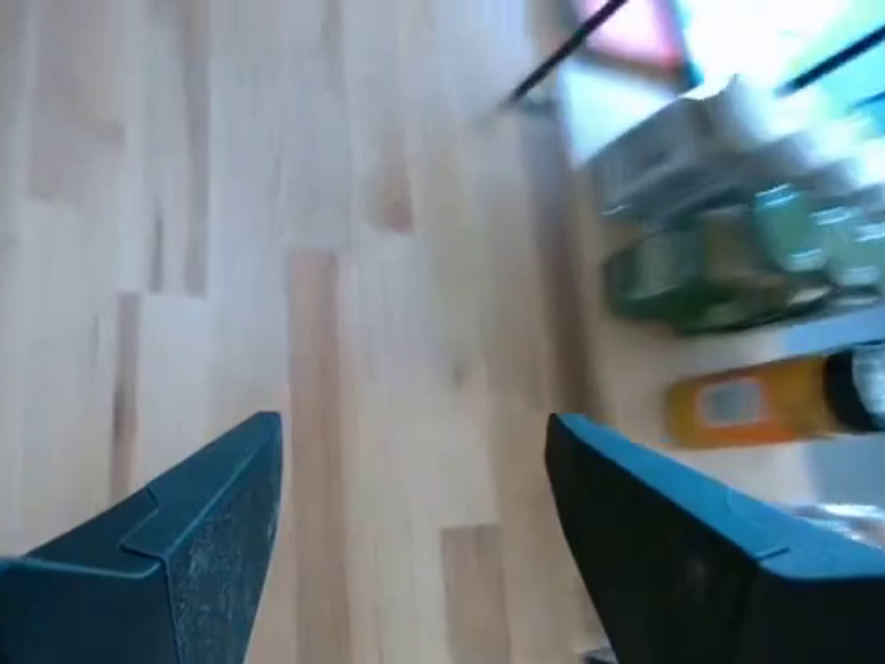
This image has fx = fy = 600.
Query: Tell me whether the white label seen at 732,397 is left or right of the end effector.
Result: right
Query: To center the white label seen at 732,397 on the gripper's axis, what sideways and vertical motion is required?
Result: right 7.9 inches; down 3.8 inches
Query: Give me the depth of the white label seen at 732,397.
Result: 13.4 inches
